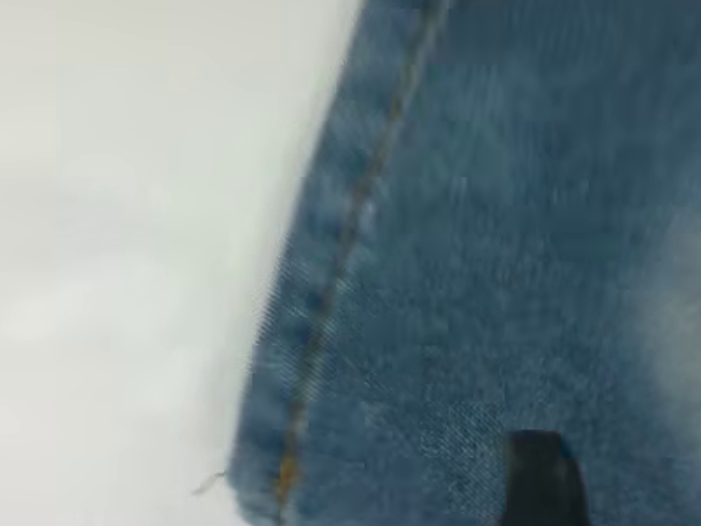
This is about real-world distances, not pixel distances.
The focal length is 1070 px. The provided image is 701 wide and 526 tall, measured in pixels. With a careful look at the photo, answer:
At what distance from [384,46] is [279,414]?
0.091 meters

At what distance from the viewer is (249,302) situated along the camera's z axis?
26.1 cm

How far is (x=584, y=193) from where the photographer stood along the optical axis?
23.7 cm

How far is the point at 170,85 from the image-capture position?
0.257m

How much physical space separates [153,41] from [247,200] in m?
0.043

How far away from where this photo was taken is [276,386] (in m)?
0.260

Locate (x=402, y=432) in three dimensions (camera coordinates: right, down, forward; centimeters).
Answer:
(1.2, 4.0, 25.1)

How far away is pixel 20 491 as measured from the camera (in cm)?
27.9

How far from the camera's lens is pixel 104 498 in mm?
275

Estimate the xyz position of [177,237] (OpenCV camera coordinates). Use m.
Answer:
(-0.042, -0.006, 0.262)

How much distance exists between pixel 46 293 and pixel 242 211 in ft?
0.177

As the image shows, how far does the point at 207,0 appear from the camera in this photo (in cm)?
25.2

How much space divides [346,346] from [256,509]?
0.158 feet

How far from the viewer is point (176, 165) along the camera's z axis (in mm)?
259

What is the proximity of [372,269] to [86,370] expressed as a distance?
0.256 feet

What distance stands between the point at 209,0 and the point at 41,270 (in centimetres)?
7.8

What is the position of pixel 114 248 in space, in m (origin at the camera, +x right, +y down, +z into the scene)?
(-0.057, -0.004, 0.265)

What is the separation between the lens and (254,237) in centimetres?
25.9
